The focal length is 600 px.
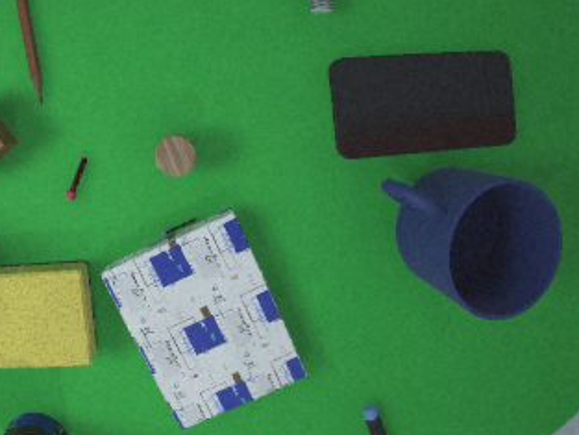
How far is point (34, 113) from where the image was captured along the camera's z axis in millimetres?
392

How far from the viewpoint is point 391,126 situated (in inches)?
17.04

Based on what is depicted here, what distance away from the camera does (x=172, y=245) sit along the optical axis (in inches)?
15.82

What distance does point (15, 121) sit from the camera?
0.390 m

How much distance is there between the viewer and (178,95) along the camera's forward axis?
0.410 meters

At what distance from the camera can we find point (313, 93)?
0.427m

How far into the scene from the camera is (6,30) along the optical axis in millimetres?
379
